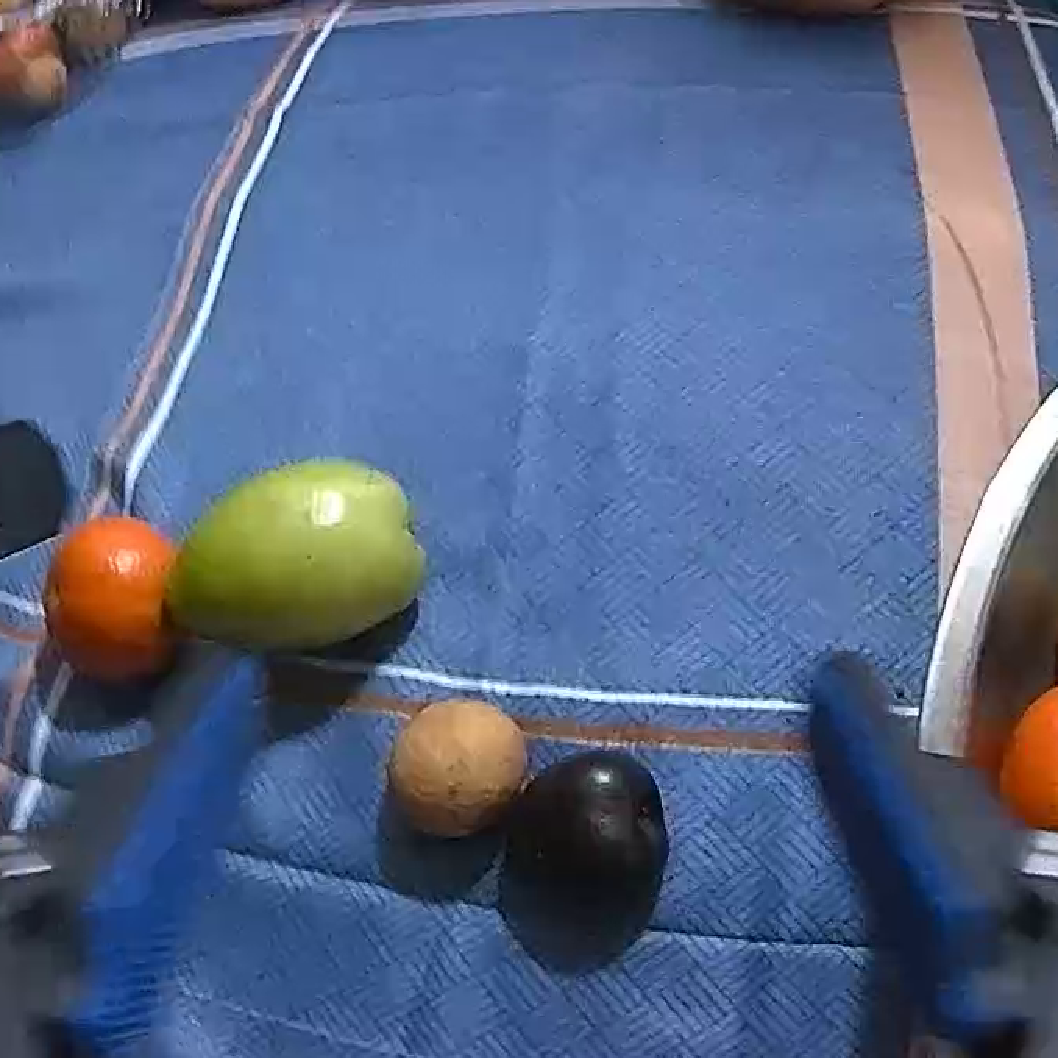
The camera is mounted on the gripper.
To drag the green mango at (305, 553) away from the centre of the photo, which way should it be pulled, left or right?
a) right
b) left
b)
To keep the green mango in view, which half of the photo should you cover, the right or left?
a) right
b) left
a)
